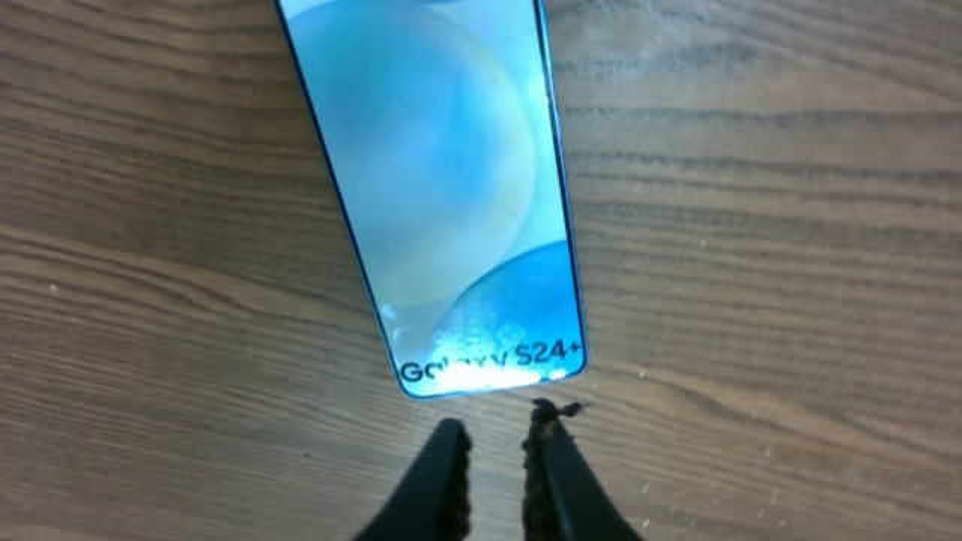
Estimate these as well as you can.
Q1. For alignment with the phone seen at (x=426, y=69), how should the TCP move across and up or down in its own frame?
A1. left 1.6 centimetres, up 6.2 centimetres

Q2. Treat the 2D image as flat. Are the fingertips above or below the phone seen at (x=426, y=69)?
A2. below

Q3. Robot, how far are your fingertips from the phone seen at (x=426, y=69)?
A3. 10.7 centimetres

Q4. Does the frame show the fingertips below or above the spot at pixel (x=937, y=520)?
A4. above

